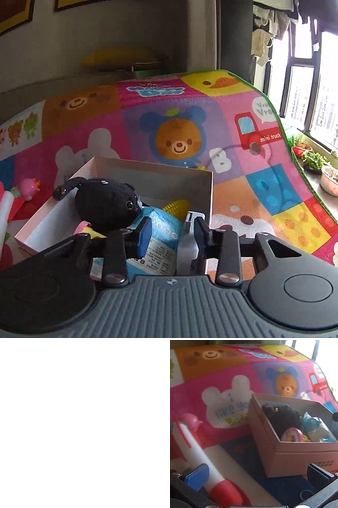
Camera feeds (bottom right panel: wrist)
### Pick the nearer of the pink cardboard box @ (x=298, y=456) and the small pink pig toy @ (x=191, y=421).
a) the pink cardboard box
b) the small pink pig toy
a

### Pick the nearer of the spot at (x=190, y=445) and the spot at (x=256, y=403).
a) the spot at (x=190, y=445)
b) the spot at (x=256, y=403)
a

### Pick the nearer of the spot at (x=302, y=360) and the spot at (x=175, y=406).
a) the spot at (x=302, y=360)
b) the spot at (x=175, y=406)
b

